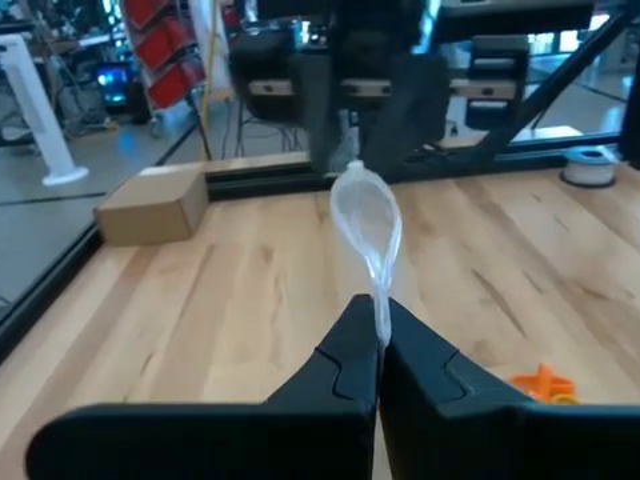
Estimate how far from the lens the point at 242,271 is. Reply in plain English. 452mm or so.
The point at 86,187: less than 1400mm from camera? no
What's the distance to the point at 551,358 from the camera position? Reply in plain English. Estimated at 306mm.
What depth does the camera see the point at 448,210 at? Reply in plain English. About 525mm.
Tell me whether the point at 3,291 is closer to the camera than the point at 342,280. no
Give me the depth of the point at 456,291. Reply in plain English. 385mm, roughly.
